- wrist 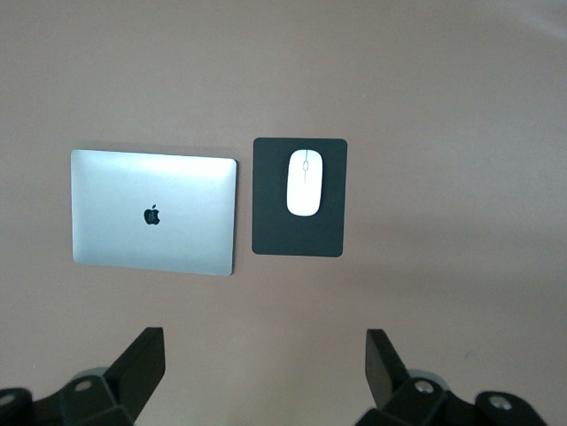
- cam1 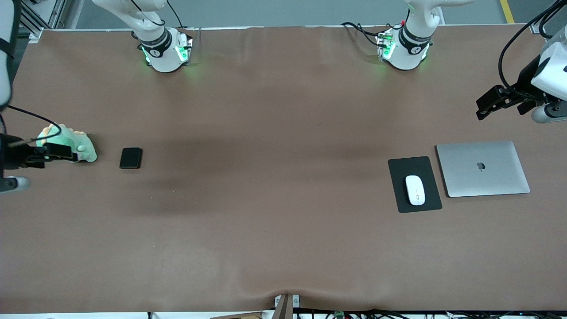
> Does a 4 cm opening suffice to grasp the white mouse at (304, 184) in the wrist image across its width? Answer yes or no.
No
